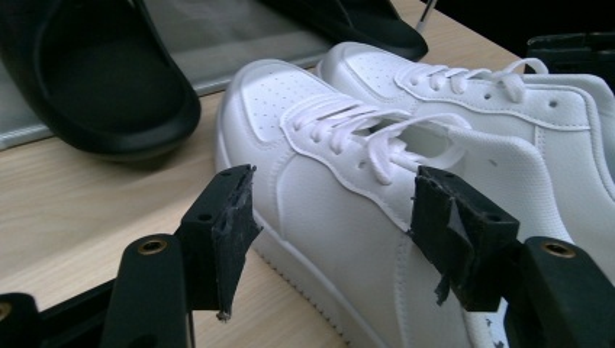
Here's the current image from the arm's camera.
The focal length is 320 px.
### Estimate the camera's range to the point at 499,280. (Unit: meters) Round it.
0.07 m

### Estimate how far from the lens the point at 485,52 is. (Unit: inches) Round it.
18 in

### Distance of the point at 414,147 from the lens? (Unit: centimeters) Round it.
16 cm

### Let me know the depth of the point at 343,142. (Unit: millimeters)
144 mm

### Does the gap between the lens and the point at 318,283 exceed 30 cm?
no

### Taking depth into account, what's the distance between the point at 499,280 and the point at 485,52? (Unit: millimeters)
486 mm

